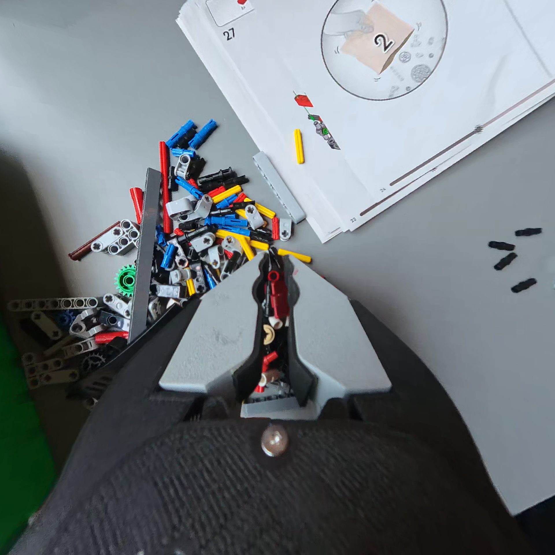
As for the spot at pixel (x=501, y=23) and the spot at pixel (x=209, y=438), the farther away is the spot at pixel (x=501, y=23).
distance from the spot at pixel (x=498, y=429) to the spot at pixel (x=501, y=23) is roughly 28 cm
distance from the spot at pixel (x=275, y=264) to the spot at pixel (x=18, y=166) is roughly 19 cm
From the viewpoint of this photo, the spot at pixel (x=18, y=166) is 16 cm away.
